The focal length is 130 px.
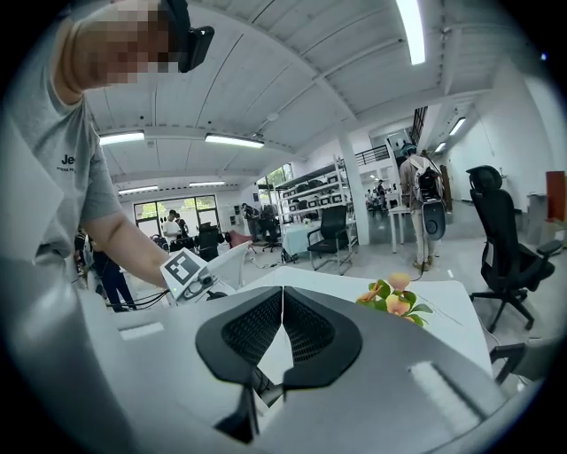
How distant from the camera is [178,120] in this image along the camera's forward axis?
1.565 m

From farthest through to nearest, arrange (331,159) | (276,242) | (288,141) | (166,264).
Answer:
(331,159), (276,242), (288,141), (166,264)

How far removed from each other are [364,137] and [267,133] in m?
7.508

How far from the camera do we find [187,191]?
4.459 m

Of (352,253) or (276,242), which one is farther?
(276,242)

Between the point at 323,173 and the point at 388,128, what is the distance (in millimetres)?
7957

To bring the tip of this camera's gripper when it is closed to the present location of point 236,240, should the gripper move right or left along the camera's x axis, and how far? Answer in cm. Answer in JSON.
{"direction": "left", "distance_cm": 131.3}

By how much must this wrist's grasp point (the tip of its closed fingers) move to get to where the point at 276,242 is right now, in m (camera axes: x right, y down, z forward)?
(-0.263, 0.646, 4.385)

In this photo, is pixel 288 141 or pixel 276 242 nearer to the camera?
pixel 288 141

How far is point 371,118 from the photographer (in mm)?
2145

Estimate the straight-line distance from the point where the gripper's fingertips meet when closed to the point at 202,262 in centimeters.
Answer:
21.5

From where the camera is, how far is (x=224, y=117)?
1.922m

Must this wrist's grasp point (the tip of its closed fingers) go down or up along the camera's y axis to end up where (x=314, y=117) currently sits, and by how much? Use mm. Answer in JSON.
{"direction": "up", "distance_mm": 2281}

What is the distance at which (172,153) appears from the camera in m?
2.381

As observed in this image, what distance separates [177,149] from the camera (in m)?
2.320

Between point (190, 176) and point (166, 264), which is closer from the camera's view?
point (166, 264)

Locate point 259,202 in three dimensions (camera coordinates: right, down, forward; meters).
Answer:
(-1.027, -0.773, 5.265)

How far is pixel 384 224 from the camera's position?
3.923 metres

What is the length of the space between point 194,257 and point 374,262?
7.851 ft

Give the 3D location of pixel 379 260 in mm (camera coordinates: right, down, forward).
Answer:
(1565, 634, 1897)

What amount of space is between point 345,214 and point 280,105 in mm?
2184

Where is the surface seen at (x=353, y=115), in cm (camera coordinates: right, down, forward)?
(140.4, -218.6, 214.9)

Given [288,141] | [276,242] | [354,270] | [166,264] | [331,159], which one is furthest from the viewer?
[331,159]

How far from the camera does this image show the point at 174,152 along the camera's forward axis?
92.78 inches

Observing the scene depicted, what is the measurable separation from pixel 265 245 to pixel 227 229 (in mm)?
1745

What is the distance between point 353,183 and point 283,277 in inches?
116.01

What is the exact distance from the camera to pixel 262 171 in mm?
4740
